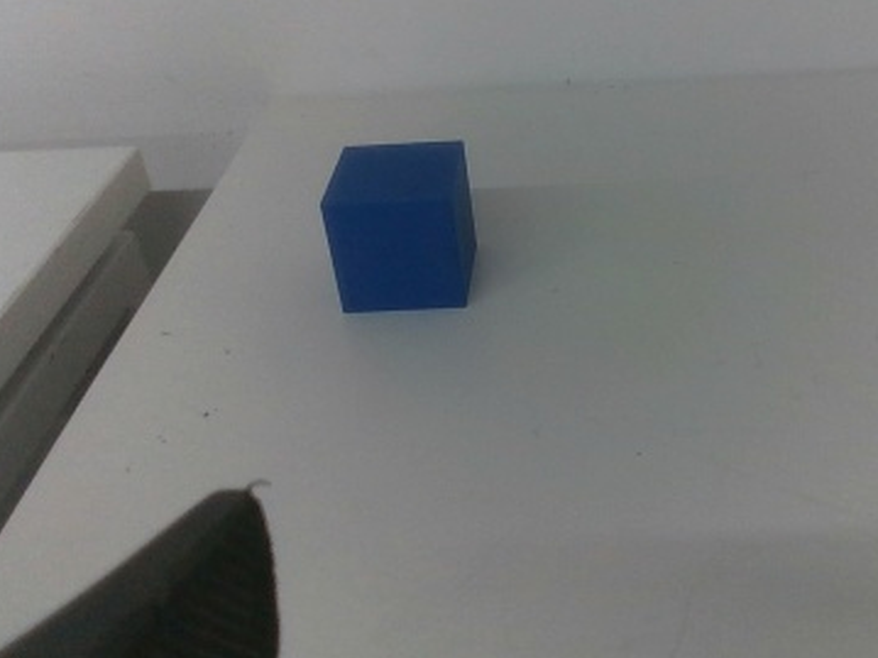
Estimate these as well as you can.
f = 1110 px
lateral offset of the blue cube from the gripper fingers? Measure in millimetres. Just the number. Positive means left. 69
How far ahead of the fingertips, along the gripper's axis, is the blue cube? Measure in millimetres. Just the number. 293
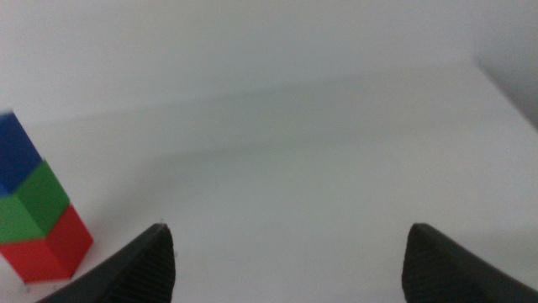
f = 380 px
lateral offset of the blue cube at (19, 156) from the gripper fingers? Measure in millimetres. Just the number. Use signs: + is left. 215
How far ahead of the fingertips, along the gripper's axis, is the green cube at (32, 207)? Measure in millimetres. Just the number. 187
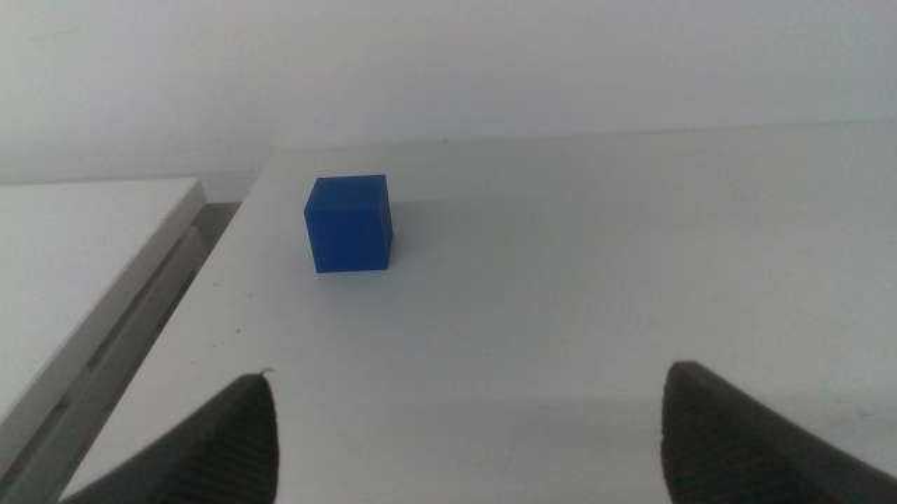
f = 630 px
lateral offset of the blue cube from the gripper fingers? Measure in millimetres. Just the number. Use signs: + is left. 68
How far ahead of the fingertips, along the gripper's axis, is the blue cube? Measure in millimetres. Just the number. 289
